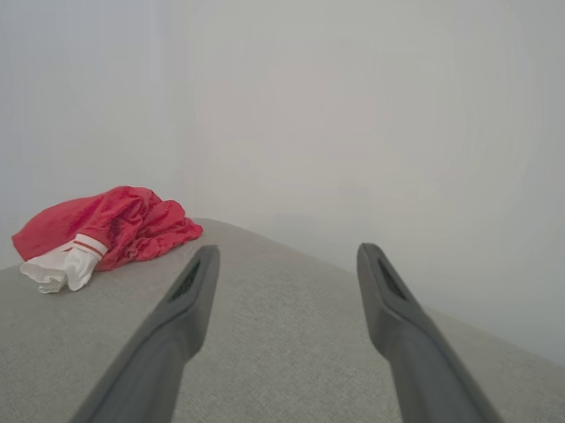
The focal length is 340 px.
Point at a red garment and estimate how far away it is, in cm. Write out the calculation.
Location: (140, 224)
Endpoints: (96, 195), (116, 266)
Size in pixels = √((116 − 96)² + (266 − 195)²) = 74 px
Actual size ≈ 10.0 cm
Depth = focal length × actual size / size in pixels = 340 × 10.0 / 74 = 45.9 cm
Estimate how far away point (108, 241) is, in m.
0.44
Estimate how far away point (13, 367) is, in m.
0.30
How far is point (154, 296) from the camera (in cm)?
39.7
